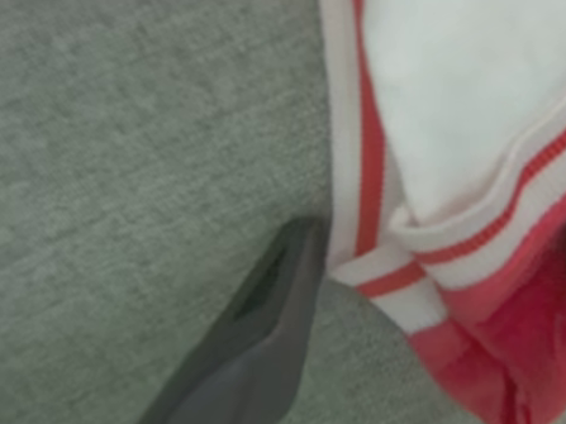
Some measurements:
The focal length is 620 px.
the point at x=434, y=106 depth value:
0.083 meters
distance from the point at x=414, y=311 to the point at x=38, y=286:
0.055 meters
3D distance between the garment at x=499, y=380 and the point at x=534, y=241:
0.027 meters
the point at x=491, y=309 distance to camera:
0.094 meters
